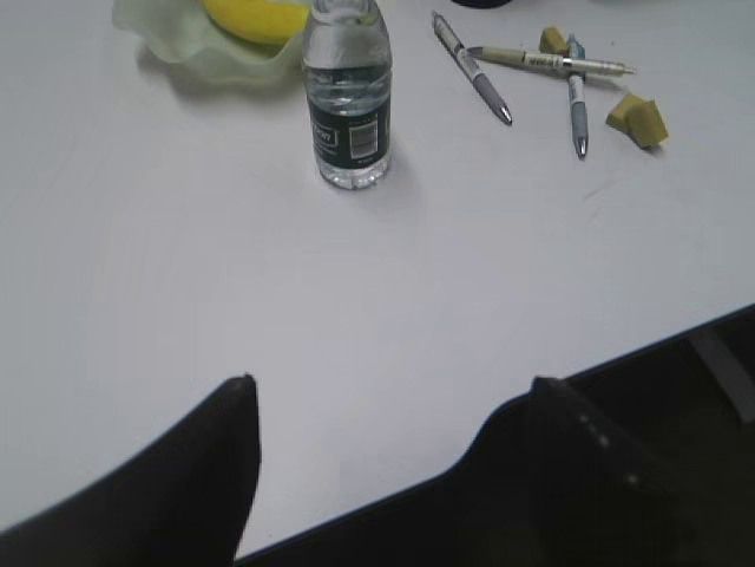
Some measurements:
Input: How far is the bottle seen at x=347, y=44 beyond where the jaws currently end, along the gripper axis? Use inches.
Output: 10.6 in.
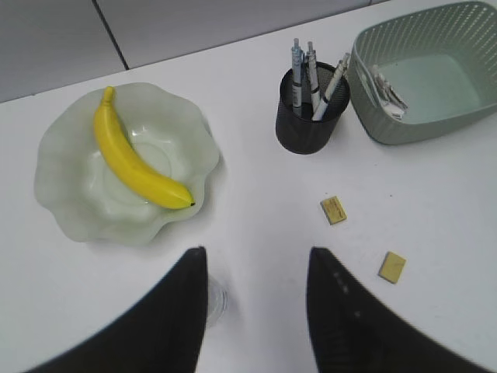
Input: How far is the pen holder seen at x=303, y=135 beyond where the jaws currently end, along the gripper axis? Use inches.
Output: 14.1 in.
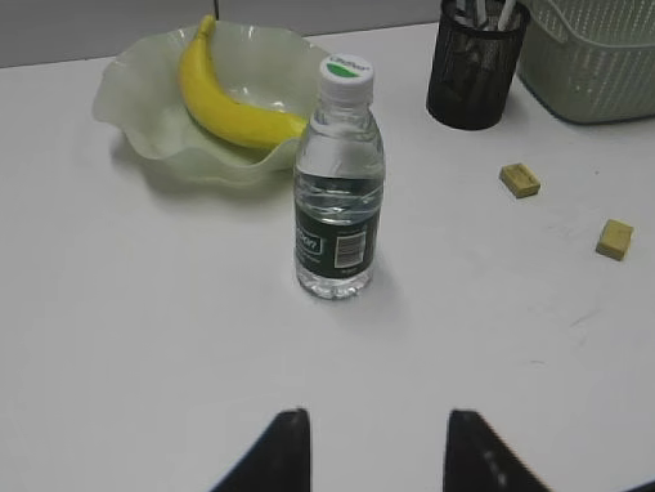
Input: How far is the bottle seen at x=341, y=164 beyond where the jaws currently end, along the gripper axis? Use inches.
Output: 10.9 in.
